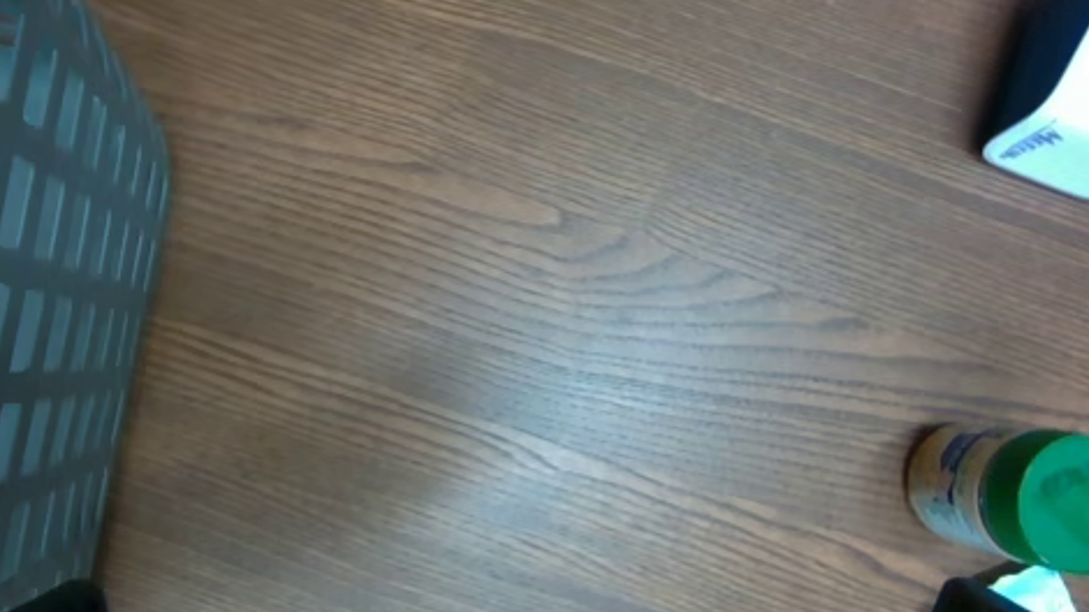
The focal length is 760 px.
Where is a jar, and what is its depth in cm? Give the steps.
Position in the image: (1032, 494)
Edges: (1017, 559), (1039, 428)
Apparent span = √((1039 - 1017)² + (559 - 428)²) = 133 px
Actual span ≈ 6.3 cm
Depth = focal length · actual span / apparent span = 760 · 6.3 / 133 = 36.0 cm
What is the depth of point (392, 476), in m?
0.404
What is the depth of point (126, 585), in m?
0.392
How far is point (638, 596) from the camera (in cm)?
41.2
